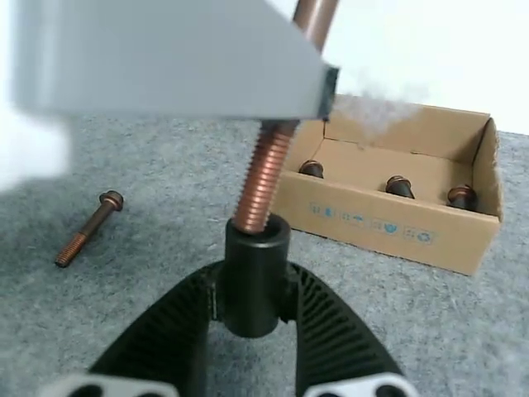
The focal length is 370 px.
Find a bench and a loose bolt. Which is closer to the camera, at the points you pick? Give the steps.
Bench: at (125, 157), depth ≈ 38.6 cm
Loose bolt: at (88, 228), depth ≈ 29.2 cm
Comparison: 29.2 < 38.6
Answer: loose bolt
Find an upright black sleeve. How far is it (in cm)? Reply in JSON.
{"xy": [257, 265], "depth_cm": 10.5}
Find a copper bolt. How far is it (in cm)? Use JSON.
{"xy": [264, 173], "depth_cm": 10.2}
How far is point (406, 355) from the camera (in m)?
0.211
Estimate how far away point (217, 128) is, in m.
0.434
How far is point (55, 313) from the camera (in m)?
0.238
